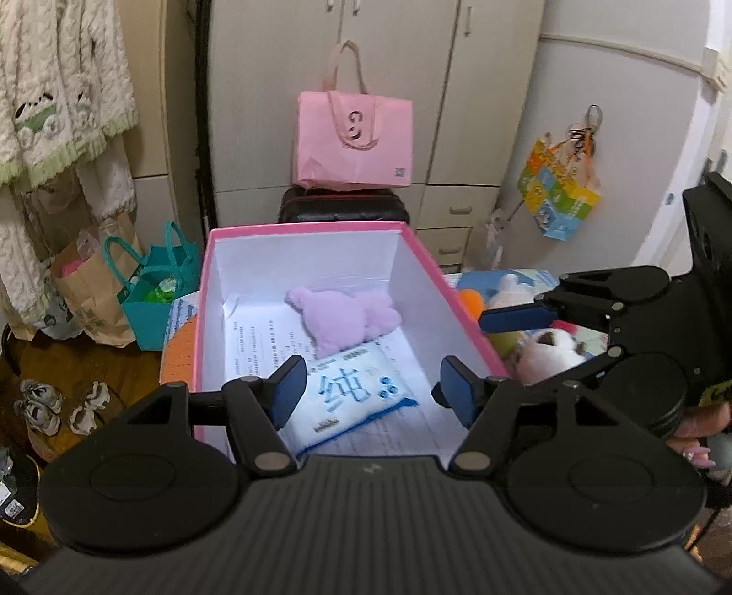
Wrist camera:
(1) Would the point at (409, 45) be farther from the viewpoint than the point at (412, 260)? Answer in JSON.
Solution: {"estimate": true}
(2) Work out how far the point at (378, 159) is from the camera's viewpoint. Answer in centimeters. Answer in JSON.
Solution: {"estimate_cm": 88.4}
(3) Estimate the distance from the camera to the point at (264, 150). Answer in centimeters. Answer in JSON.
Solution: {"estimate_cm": 90.5}
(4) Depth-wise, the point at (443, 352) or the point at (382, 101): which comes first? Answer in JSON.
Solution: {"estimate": "point at (443, 352)"}
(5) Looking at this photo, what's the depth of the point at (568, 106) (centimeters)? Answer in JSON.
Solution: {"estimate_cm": 86.6}
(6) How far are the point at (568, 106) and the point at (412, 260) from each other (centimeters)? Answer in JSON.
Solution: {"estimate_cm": 96.7}
